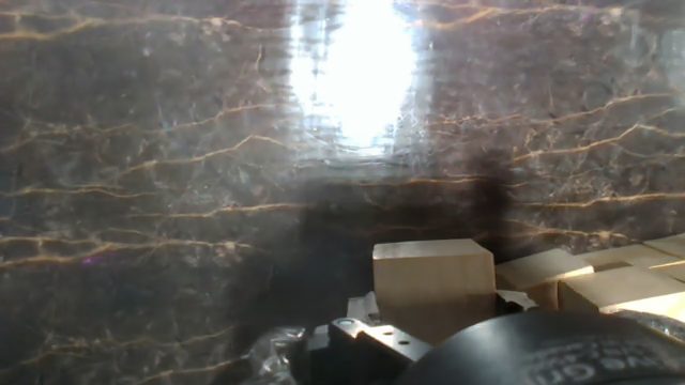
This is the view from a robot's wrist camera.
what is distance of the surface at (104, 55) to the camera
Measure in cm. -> 31.5 cm
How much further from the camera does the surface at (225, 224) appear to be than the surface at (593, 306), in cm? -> 8.0 cm
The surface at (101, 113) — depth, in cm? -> 32.0 cm
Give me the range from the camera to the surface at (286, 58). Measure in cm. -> 31.7 cm
